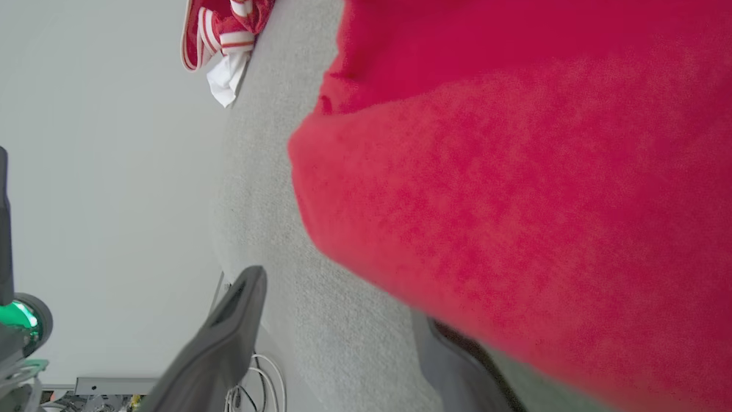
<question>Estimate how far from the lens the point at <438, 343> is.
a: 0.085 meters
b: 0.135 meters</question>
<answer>a</answer>
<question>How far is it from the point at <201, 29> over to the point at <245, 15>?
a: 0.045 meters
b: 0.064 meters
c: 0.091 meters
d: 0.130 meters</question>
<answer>b</answer>
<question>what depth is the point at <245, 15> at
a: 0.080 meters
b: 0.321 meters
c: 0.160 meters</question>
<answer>b</answer>
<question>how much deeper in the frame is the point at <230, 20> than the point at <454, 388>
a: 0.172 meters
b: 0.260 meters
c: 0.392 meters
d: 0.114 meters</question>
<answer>b</answer>
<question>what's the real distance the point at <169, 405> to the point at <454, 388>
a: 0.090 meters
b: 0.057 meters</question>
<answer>b</answer>
